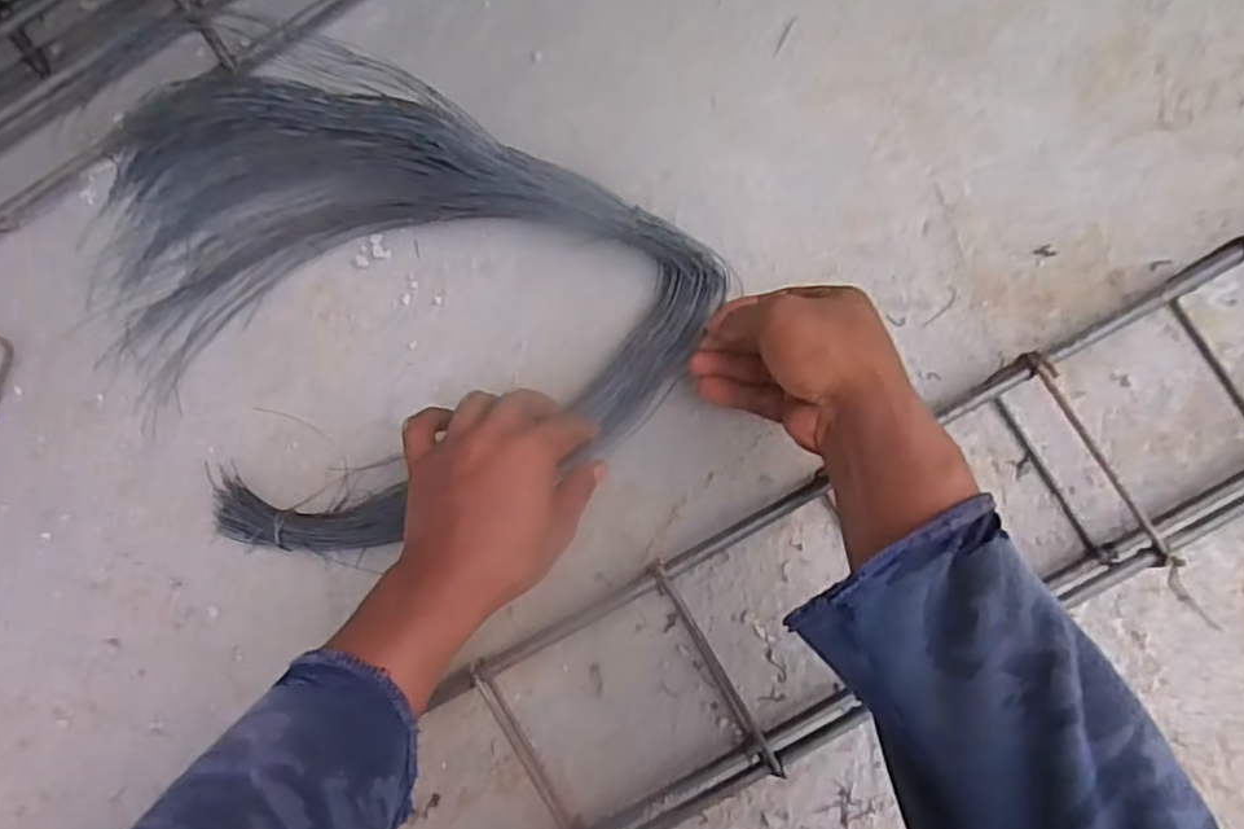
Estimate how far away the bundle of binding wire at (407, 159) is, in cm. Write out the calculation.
Endpoints: (110, 283), (728, 279)
Physical size ≈ 43.9 cm
Apparent size = sqrt((728 - 110)^2 + (283 - 279)^2) = 618 px
Focal length ≈ 750 px
Depth = focal length * physical size / apparent size = 750 * 43.9 / 618 = 53.3 cm
